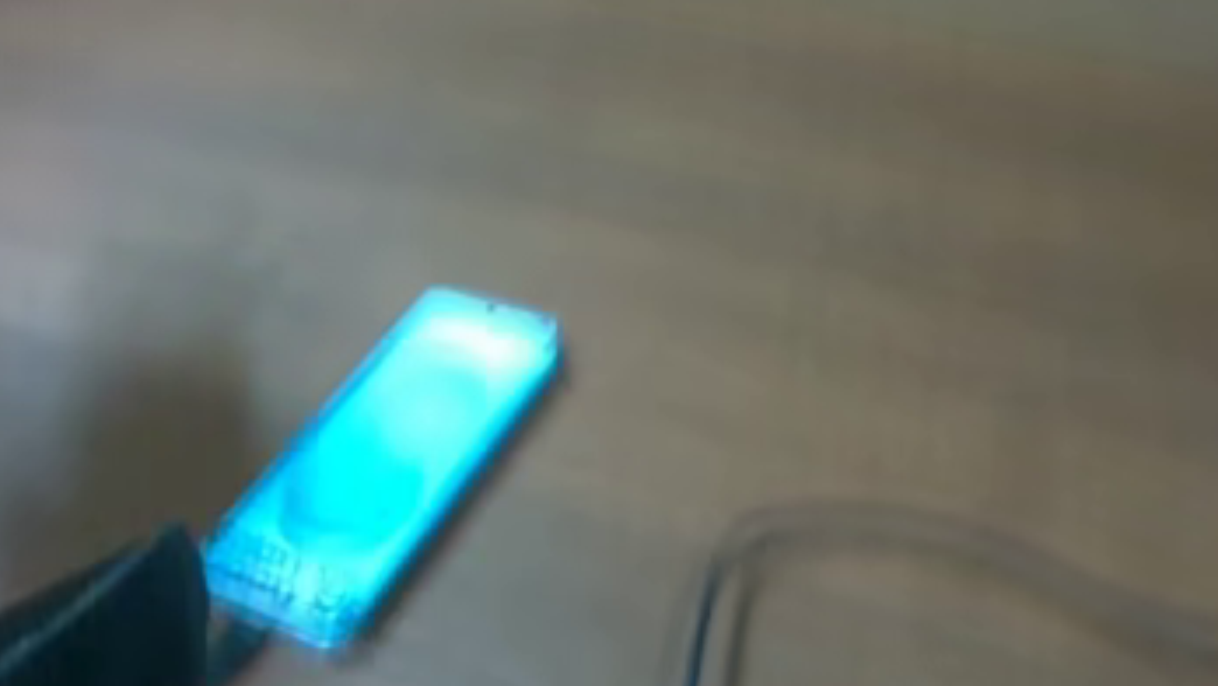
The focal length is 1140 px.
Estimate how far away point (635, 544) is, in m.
0.392
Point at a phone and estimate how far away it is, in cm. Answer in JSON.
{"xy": [327, 533], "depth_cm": 39.0}
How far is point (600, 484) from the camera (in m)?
0.413
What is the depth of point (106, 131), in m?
0.601
